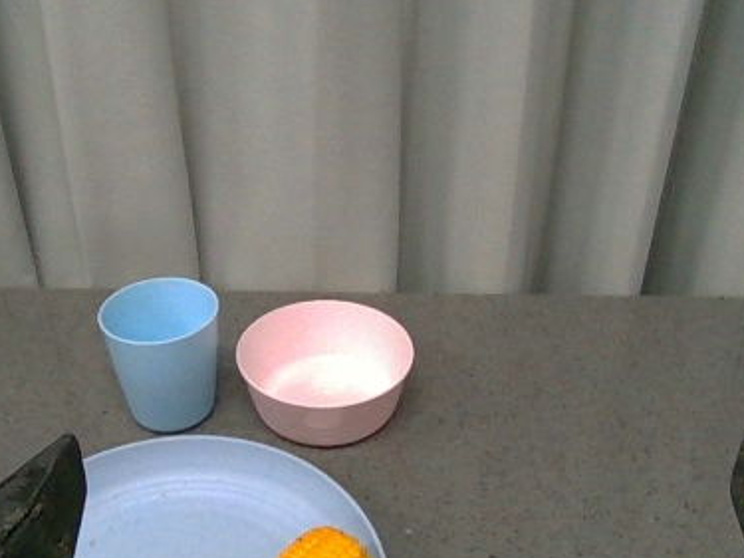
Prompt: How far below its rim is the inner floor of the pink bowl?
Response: about 4.2 cm

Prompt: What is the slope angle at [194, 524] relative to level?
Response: about 1 deg

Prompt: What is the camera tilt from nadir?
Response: about 59 deg

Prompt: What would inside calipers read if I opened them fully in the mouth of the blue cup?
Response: about 7.0 cm

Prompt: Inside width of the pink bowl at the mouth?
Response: about 11.2 cm

